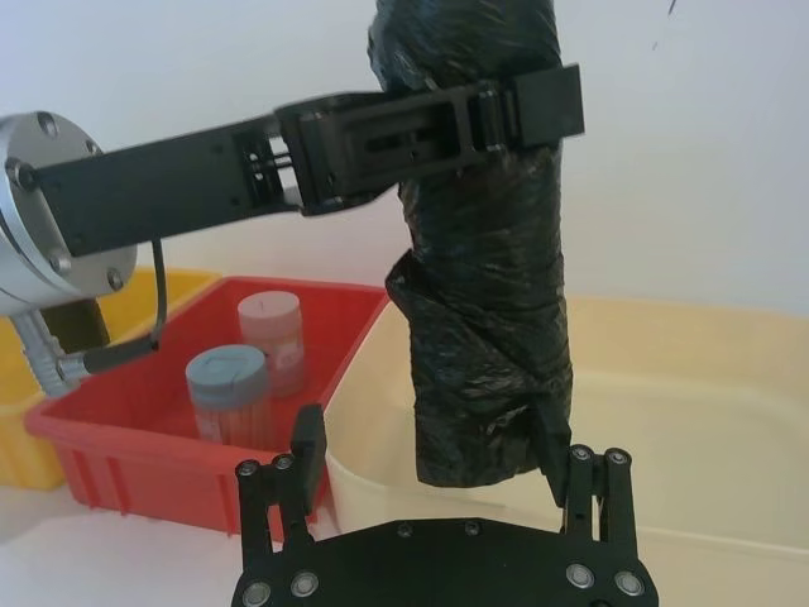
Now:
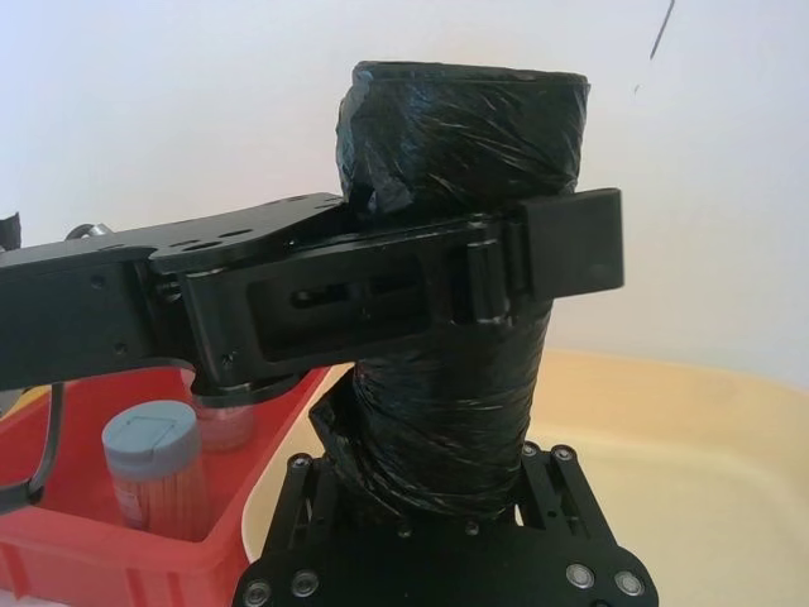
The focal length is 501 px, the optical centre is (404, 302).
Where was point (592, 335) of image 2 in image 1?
[618, 286]
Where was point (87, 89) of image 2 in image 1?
[136, 73]
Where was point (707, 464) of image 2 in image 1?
[732, 401]
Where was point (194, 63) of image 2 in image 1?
[235, 43]
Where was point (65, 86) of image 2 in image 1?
[115, 71]
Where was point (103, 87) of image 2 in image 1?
[150, 71]
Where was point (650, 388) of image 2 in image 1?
[676, 331]
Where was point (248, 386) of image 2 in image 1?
moved
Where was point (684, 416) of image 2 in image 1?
[709, 356]
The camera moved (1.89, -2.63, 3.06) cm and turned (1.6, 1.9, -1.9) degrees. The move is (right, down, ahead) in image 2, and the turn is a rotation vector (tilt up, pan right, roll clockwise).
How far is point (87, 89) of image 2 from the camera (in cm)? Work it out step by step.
Same point in image 1: (136, 73)
Lens distortion: small
With the camera's turn undone = (136, 73) rotated by (-1.6, -1.9, 1.9) degrees = (125, 77)
Shift in x = 125 - 87 = 38 px
Pixels from centre = 125 - 404 = -279 px
Depth = (focal length × move right - pixels from centre × move ahead) / shift = (501 × 1.89 - (-279) × 3.06) / 38 = (946.89 - (-853.74)) / 38 = 1800.63 / 38 = 47.4 cm
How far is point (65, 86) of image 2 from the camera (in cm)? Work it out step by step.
Same point in image 1: (115, 71)
Lens distortion: small
With the camera's turn undone = (115, 71) rotated by (-1.6, -1.9, 1.9) degrees = (104, 74)
Shift in x = 104 - 65 = 39 px
Pixels from centre = 104 - 404 = -300 px
Depth = (focal length × move right - pixels from centre × move ahead) / shift = (501 × 1.89 - (-300) × 3.06) / 39 = (946.89 - (-918)) / 39 = 1864.89 / 39 = 47.8 cm
